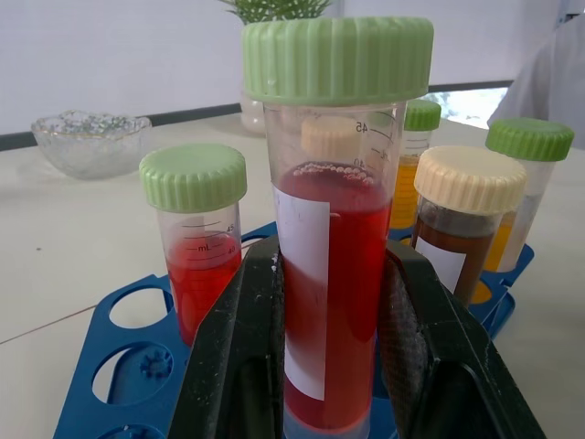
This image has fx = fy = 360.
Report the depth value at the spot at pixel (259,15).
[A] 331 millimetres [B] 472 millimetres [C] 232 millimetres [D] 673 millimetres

[B]

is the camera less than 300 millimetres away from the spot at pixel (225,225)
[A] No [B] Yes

[B]

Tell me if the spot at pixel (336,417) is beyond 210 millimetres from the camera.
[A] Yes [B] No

[B]

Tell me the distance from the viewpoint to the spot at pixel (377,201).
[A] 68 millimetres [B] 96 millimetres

[A]

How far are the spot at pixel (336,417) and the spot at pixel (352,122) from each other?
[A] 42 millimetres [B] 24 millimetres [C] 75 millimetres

[C]

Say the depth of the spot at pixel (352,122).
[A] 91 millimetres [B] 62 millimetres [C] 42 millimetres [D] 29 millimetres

[B]

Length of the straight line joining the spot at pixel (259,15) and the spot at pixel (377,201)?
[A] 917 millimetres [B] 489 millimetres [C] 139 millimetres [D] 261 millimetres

[B]

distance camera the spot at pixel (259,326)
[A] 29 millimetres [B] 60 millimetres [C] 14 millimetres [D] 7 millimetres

[B]

